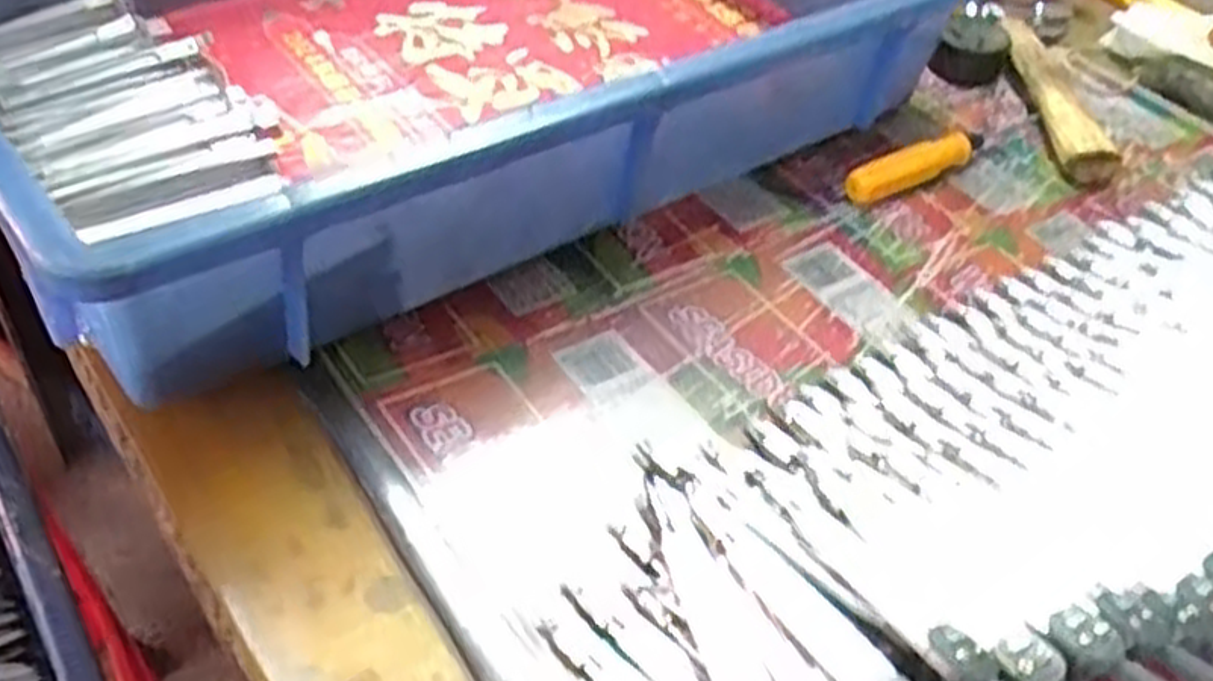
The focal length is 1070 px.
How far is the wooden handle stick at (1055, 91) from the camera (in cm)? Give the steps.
Opposite edges: (1005, 17), (1104, 183)
Real size ≈ 9.7 cm
Size in pixels = √((1104 - 1005)² + (183 - 17)²) = 193 px
Distance = focal length · real size / size in pixels = 1070 · 9.7 / 193 = 53.8 cm
